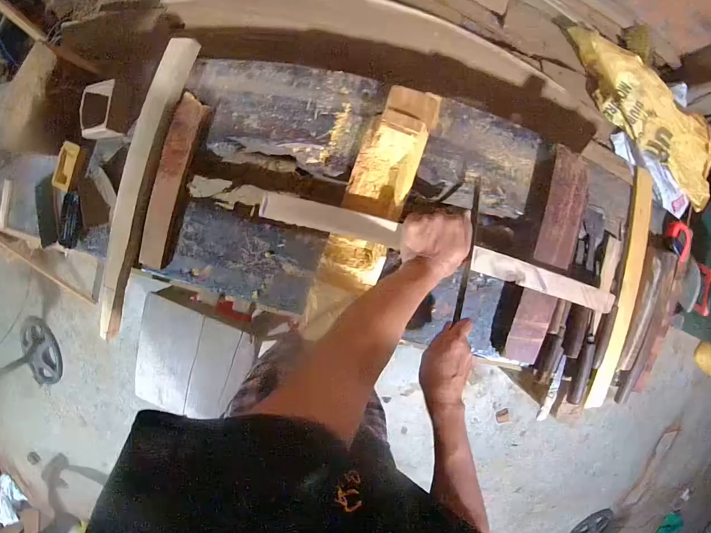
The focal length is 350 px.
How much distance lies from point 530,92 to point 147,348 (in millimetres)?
1182

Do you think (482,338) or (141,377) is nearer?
(482,338)

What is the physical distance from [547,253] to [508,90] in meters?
0.551

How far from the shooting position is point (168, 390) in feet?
2.375

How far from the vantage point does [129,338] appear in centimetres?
127.5

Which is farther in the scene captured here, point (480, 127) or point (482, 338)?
point (482, 338)

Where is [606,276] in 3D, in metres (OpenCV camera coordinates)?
(0.458, 0.010, 0.514)

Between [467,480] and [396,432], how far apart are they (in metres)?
0.985

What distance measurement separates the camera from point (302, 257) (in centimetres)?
53.6

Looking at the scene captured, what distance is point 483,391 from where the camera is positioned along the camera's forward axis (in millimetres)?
1271

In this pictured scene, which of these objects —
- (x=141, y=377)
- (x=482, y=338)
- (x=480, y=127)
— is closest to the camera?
(x=480, y=127)

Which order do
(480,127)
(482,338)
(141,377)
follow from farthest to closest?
(141,377) → (482,338) → (480,127)

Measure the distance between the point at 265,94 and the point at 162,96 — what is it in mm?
173

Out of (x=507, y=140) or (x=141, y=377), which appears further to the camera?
(x=141, y=377)

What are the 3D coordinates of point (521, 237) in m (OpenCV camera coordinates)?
(0.269, -0.050, 0.519)

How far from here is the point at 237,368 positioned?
70.5 centimetres

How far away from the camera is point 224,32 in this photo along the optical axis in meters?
0.741

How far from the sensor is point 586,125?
31.42 inches

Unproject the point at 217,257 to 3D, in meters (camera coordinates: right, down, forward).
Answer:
(-0.225, -0.018, 0.536)

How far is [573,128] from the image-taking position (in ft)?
2.606

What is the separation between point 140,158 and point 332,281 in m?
0.381

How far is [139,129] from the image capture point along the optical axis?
0.467 m

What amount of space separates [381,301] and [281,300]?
0.800 ft
